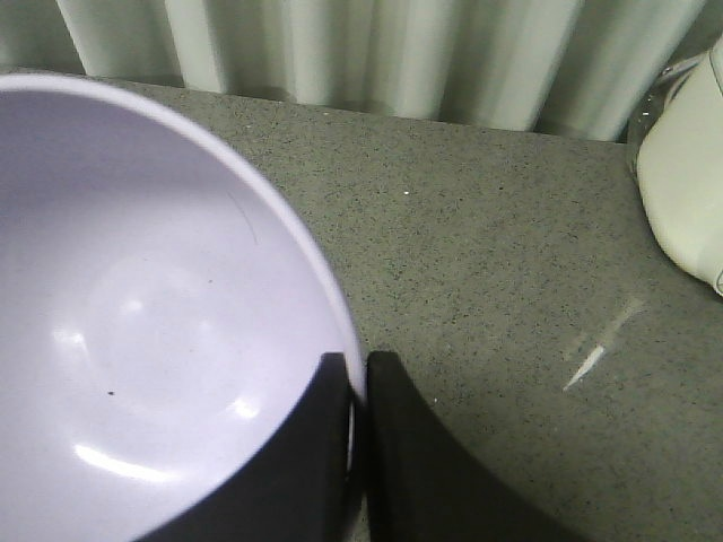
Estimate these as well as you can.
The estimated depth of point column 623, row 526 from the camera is 43.6cm.
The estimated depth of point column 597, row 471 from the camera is 45.8cm.
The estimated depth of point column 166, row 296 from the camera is 17.0cm.
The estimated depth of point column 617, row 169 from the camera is 64.9cm.
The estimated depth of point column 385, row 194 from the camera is 61.1cm.
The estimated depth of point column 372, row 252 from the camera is 56.7cm.
